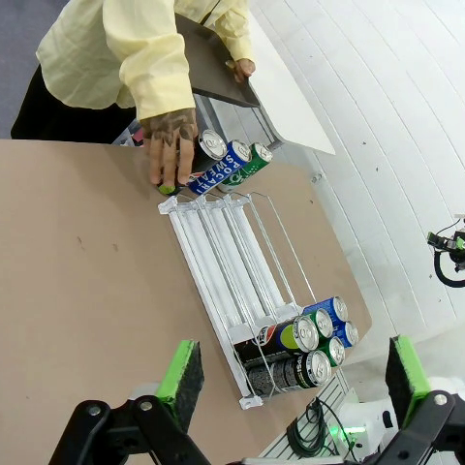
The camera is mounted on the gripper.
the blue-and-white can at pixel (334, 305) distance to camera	0.62m
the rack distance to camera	0.66m
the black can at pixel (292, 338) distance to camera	0.49m
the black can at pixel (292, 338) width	0.06m
